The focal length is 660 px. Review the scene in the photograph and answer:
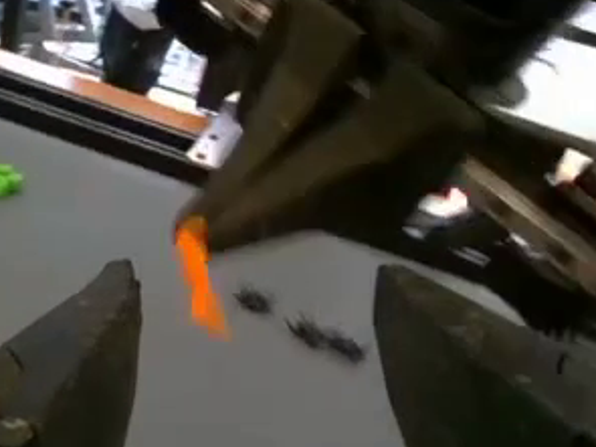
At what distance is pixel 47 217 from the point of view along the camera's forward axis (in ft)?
1.412

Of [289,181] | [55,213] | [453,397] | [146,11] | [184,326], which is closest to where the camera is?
[453,397]

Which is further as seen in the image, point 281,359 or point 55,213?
point 55,213

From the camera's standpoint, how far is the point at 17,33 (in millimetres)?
2026

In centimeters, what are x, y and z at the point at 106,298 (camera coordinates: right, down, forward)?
(-2.6, 1.0, 8.6)

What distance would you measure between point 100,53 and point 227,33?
8.921 feet

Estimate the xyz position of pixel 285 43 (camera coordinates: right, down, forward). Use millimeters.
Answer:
(-4, -54, 197)

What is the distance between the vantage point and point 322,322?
1.445 feet

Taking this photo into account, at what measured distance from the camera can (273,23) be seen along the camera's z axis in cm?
20.3

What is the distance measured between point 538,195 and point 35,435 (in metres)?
0.178

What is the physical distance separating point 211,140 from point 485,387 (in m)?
0.540

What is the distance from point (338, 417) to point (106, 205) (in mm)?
223

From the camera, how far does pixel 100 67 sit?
9.079 feet

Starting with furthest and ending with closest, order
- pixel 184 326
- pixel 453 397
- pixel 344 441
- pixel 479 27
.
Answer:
pixel 184 326 > pixel 344 441 > pixel 479 27 > pixel 453 397

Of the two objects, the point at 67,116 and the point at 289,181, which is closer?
the point at 289,181

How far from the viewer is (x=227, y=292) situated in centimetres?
43.1

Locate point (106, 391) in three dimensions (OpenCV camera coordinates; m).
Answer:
(-0.023, 0.020, 0.077)

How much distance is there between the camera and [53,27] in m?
2.260

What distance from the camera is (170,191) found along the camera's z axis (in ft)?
1.717

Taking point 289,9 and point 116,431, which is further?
point 289,9

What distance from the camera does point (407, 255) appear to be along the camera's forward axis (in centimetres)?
56.6

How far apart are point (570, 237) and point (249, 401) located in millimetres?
205

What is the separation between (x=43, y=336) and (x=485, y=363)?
4.9 cm
